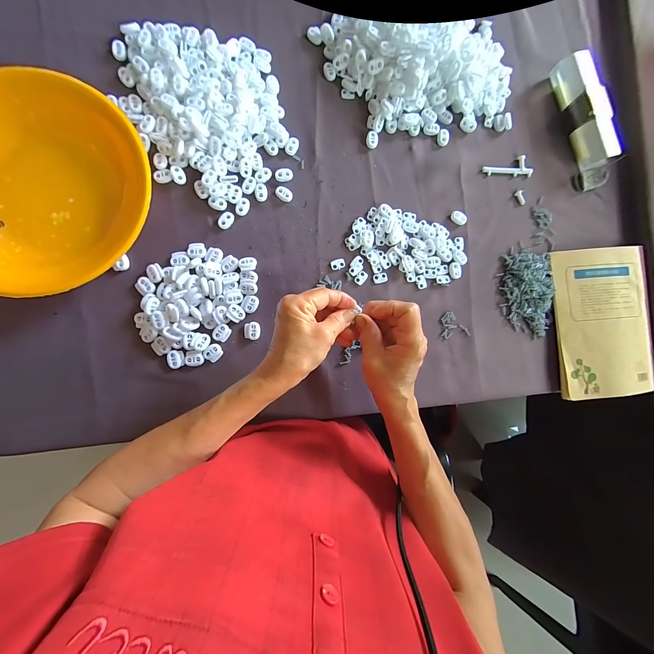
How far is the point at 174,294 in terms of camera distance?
0.327 meters

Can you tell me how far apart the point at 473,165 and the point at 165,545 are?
534 millimetres

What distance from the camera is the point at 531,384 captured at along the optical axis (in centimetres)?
39.6

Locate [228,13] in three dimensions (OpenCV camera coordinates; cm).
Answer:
(-13.0, -41.4, 36.7)

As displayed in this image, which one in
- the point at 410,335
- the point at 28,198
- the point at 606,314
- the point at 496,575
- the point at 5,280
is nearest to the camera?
the point at 410,335

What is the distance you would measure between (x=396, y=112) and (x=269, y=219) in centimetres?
22.7

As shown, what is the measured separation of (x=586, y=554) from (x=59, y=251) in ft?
3.014

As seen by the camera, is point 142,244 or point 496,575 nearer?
point 142,244

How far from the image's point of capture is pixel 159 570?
0.159 m

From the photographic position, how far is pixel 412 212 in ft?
1.258

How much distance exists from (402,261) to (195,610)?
1.211ft

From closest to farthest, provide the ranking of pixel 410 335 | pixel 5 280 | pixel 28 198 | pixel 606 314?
pixel 410 335 < pixel 5 280 < pixel 28 198 < pixel 606 314

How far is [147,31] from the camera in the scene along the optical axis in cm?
34.9

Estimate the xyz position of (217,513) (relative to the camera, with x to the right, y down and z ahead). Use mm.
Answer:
(-82, 139, 208)

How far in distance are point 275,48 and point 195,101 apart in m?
0.137

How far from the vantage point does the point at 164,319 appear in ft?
1.081

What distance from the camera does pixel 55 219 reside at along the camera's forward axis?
330 millimetres

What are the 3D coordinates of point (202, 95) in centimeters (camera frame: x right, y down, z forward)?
(-15.3, -28.5, 34.3)

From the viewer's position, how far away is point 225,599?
6.12 inches

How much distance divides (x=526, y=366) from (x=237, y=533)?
16.17 inches

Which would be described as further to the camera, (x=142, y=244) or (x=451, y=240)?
(x=451, y=240)

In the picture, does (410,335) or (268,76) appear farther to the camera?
(268,76)

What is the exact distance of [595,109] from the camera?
39.3 cm
